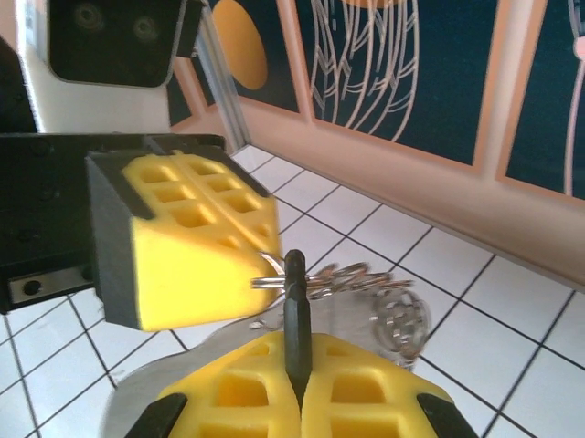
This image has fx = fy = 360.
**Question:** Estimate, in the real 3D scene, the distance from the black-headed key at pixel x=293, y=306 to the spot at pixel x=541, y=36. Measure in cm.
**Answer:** Approximately 42.7cm.

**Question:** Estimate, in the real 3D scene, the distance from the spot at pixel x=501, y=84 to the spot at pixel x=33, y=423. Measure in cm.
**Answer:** Approximately 72.4cm.

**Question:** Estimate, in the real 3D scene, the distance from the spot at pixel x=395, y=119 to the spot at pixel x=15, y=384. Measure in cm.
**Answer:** Approximately 69.0cm.

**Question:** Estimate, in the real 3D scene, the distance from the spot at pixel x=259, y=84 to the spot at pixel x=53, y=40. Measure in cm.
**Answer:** Approximately 69.2cm.

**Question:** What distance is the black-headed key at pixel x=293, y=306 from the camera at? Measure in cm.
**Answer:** It's roughly 6.9cm from the lens.

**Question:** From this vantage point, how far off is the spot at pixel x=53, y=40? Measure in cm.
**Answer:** The spot at pixel x=53, y=40 sits about 10.9cm away.

